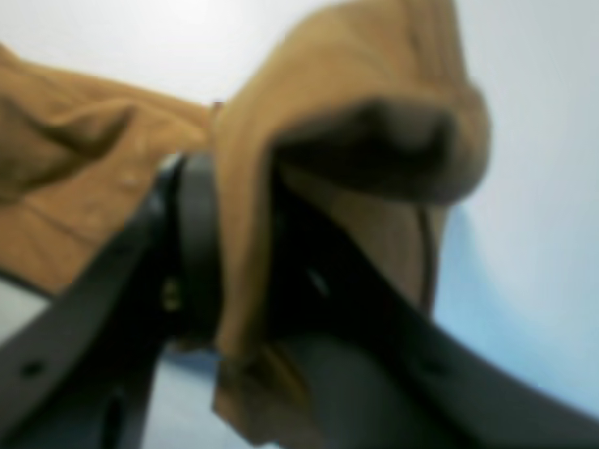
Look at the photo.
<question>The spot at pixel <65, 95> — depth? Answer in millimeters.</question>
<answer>About 212 mm from the camera.</answer>
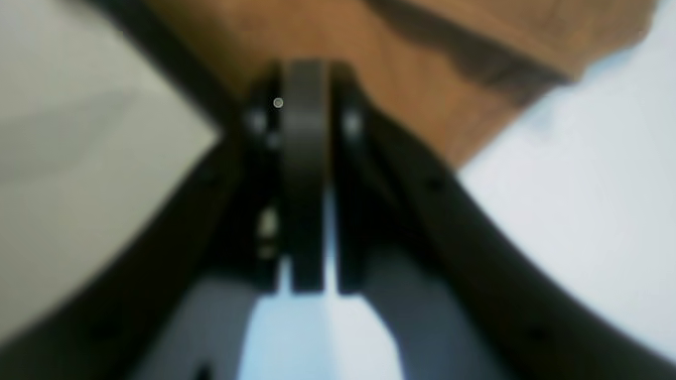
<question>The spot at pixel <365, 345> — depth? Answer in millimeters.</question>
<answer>About 183 mm from the camera.</answer>
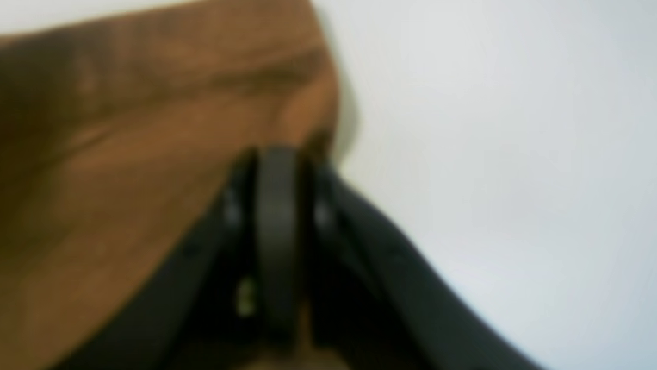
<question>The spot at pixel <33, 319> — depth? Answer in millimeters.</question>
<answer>About 122 mm from the camera.</answer>
